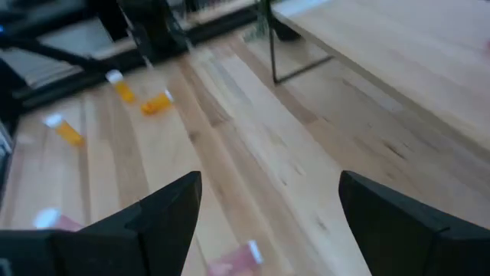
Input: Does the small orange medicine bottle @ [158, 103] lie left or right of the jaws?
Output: left
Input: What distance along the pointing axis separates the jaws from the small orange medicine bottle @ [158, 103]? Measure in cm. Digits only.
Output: 38.6
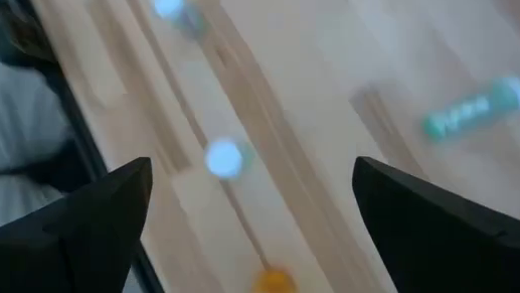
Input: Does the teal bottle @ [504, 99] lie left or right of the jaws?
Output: right
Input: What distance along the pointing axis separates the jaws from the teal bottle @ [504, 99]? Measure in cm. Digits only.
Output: 13.4
